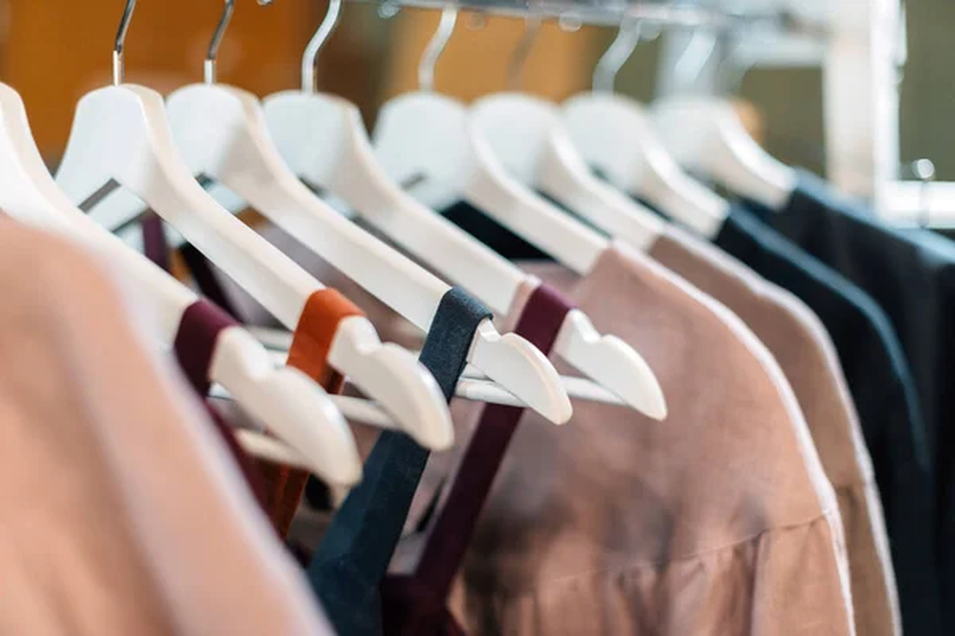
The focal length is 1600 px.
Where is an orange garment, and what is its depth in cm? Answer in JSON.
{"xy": [320, 372], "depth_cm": 79.3}
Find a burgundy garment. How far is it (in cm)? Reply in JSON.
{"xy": [199, 371], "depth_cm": 75.3}
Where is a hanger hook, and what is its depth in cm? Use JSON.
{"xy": [436, 48], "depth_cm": 117.2}
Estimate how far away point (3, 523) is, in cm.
67.7
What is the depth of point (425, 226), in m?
0.963
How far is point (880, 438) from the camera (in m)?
1.012
